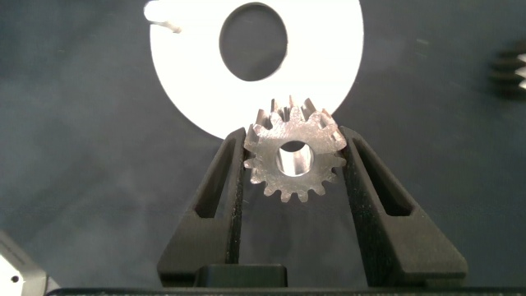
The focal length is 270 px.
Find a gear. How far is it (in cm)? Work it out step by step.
Position in the image: (291, 168)
Edge pixels: (247, 150), (340, 150)
Size in pixels = 340 − 247 = 93 px
True size ≈ 3.6 cm
Distance = focal length × true size ÷ size in pixels = 270 × 3.6 ÷ 93 = 10.5 cm
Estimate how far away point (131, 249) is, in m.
0.230
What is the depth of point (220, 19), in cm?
17.4
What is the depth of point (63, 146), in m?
0.214
